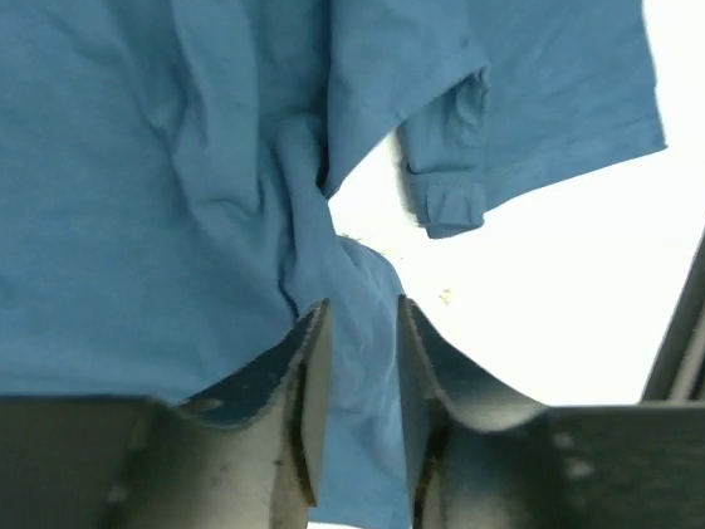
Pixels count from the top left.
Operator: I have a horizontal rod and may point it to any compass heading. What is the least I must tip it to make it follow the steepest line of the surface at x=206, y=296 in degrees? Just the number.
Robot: 24
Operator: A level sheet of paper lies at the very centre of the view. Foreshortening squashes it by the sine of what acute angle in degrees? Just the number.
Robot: 72
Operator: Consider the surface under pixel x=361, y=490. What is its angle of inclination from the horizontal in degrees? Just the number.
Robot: 1
